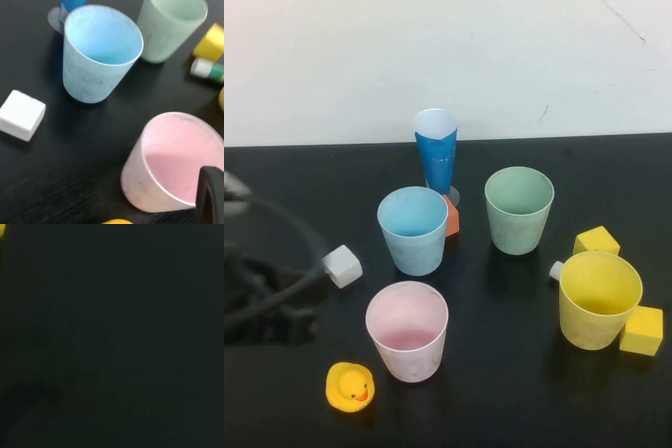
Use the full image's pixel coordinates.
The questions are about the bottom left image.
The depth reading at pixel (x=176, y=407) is 339 millimeters.
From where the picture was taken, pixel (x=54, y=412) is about 312 millimeters away.
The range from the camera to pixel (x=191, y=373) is 358 millimeters.
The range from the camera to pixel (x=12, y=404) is 307 millimeters.
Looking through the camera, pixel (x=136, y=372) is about 346 millimeters away.
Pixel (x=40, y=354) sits 332 millimeters from the camera.
